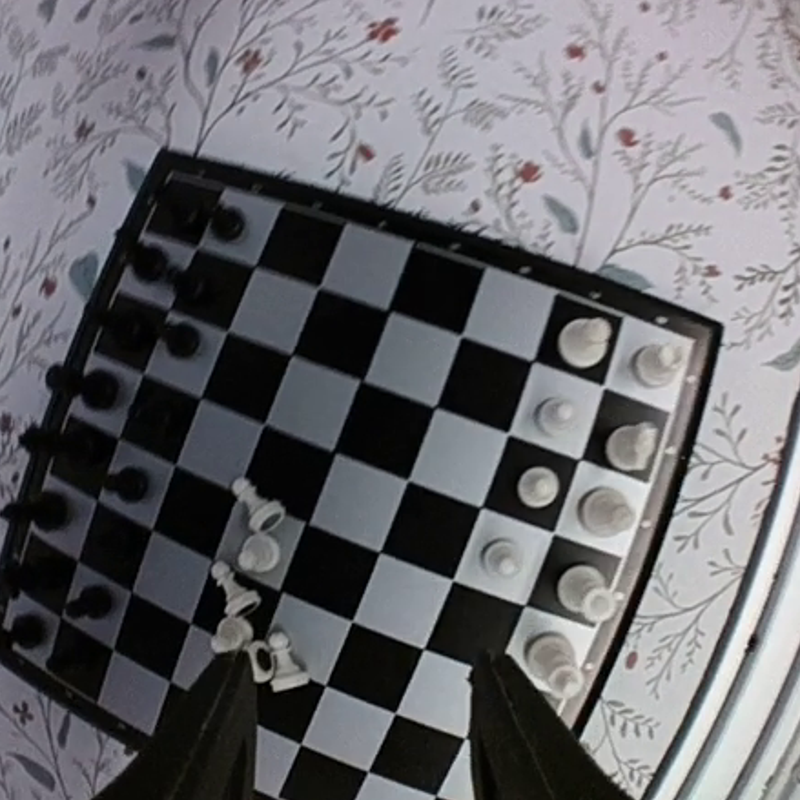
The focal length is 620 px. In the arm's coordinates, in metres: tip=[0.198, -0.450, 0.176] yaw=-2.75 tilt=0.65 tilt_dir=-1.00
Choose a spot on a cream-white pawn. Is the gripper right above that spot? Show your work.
Cream-white pawn: pixel (582, 343)
Spot straight below the gripper: (412, 568)
Gap right in the image ~ 0.070 m
Gap up in the image ~ 0.088 m
Image right, in the arm's axes = (cos(yaw), sin(yaw)) = (cos(-2.75), sin(-2.75)) = (-0.924, -0.382)
Image up, in the arm's axes = (-sin(yaw), cos(yaw)) = (0.382, -0.924)
Move = gap right * image right + gap up * image up = 0.070 * (-0.924, -0.382) + 0.088 * (0.382, -0.924) = (-0.031, -0.108) m
New position = tip + move = (0.198, -0.450) + (-0.031, -0.108) = (0.167, -0.558) m
Distance to move = sqrt((-0.031)**2 + (-0.108)**2) = 0.112 m
Lined up (within 0.02 m)? 0.112 >= 0.02, so no
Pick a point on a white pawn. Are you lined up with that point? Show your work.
White pawn: pixel (290, 676)
Spot straight below the gripper: (412, 568)
Gap right in the image ~ -0.047 m
Gap up in the image ~ -0.044 m
Image right, in the arm's axes = (cos(yaw), sin(yaw)) = (cos(-2.75), sin(-2.75)) = (-0.924, -0.382)
Image up, in the arm's axes = (-sin(yaw), cos(yaw)) = (0.382, -0.924)
Move = gap right * image right + gap up * image up = -0.047 * (-0.924, -0.382) + (-0.044) * (0.382, -0.924) = (0.027, 0.059) m
New position = tip + move = (0.198, -0.450) + (0.027, 0.059) = (0.225, -0.391) m
Distance to move = sqrt(0.027**2 + 0.059**2) = 0.065 m
Lined up (within 0.02 m)? 0.065 >= 0.02, so no
